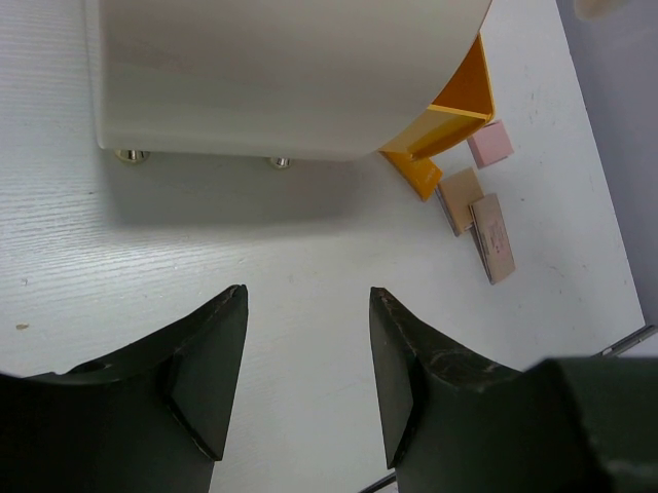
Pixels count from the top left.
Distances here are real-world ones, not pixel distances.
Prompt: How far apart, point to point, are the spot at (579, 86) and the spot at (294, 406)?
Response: About 74.2 cm

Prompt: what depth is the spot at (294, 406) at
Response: About 34.6 cm

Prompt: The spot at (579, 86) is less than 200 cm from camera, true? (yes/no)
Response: Yes

